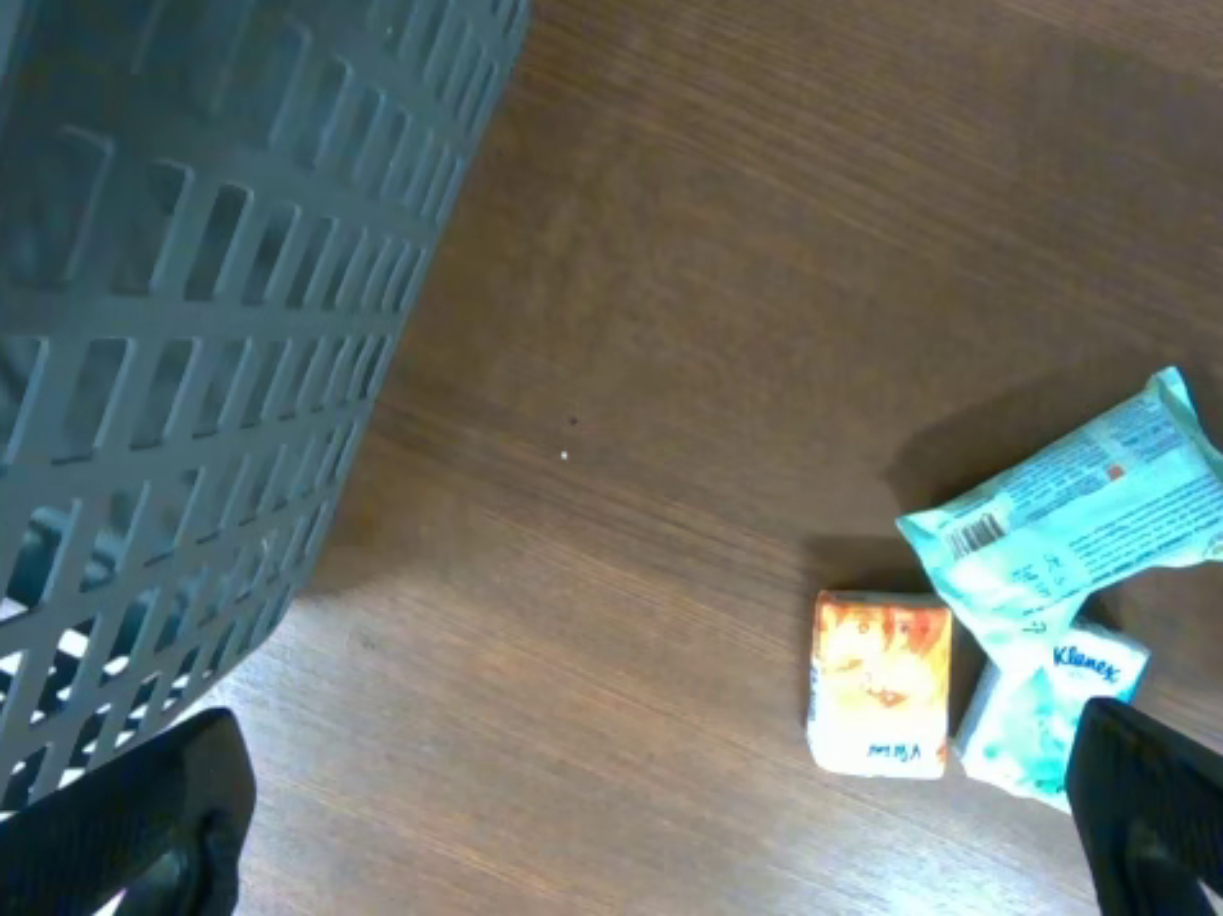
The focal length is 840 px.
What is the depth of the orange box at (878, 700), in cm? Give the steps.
Actual span ≈ 7.8 cm
Edges: (875, 776), (883, 594)
Apparent span = √((883 - 875)² + (776 - 594)²) = 182 px
Distance from the camera = focal length · actual span / apparent span = 840 · 7.8 / 182 = 36.0 cm
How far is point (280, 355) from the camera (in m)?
0.252
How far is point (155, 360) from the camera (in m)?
0.189
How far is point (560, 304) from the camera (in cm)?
37.0
